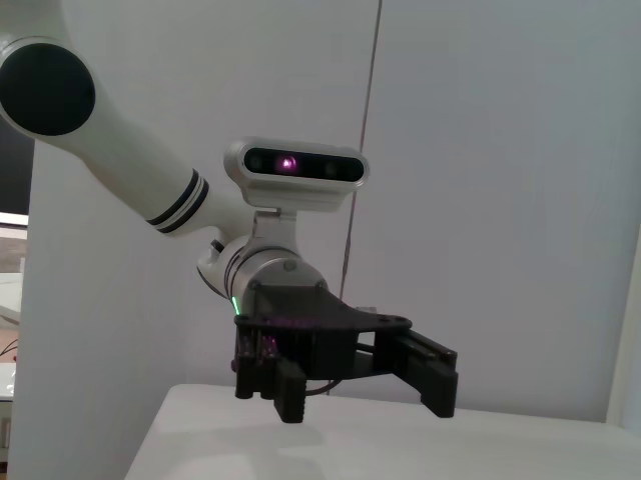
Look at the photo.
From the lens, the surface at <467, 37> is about 72.3 centimetres away.
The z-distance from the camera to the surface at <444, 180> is 73.7 centimetres.
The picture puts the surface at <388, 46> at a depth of 71.1 centimetres.
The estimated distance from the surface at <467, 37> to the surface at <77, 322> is 56.0 centimetres.
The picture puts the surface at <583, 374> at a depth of 78.9 centimetres.
